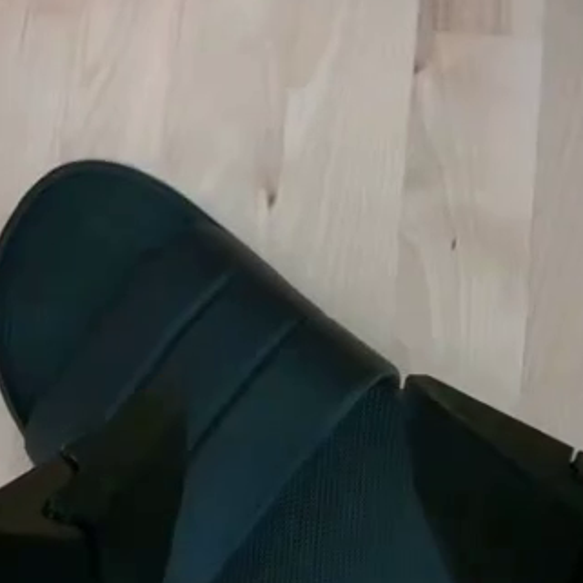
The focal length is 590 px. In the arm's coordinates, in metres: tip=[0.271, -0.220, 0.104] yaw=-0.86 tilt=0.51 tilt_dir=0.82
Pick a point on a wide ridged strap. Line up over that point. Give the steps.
Wide ridged strap: at (184, 360)
Spot straight below the gripper: (276, 399)
Error right in the picture: about -0.028 m
Error up in the picture: about 0.012 m
Picture right, in the arm's axes = (cos(yaw), sin(yaw)) = (cos(-0.86), sin(-0.86)) = (0.652, -0.758)
Picture up, in the arm's axes = (-sin(yaw), cos(yaw)) = (0.758, 0.652)
Move = error right * picture right + error up * picture up = -0.028 * (0.652, -0.758) + 0.012 * (0.758, 0.652) = (-0.009, 0.029) m
New position = tip + move = (0.271, -0.220) + (-0.009, 0.029) = (0.262, -0.191) m
Length of the move = sqrt((-0.009)^2 + 0.029^2) = 0.030 m
Lined up already (within 0.02 m)? 0.030 >= 0.02, so no
